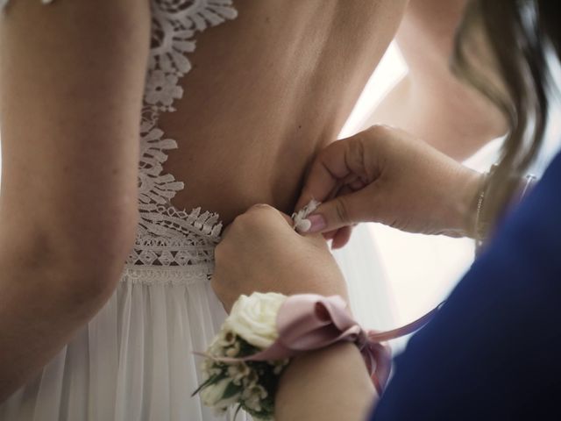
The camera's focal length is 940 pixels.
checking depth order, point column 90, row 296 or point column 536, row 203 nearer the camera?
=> point column 536, row 203
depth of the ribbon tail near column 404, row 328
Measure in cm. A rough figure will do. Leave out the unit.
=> 70
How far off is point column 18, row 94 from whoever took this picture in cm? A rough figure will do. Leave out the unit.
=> 62
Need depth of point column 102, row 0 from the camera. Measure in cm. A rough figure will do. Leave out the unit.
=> 58
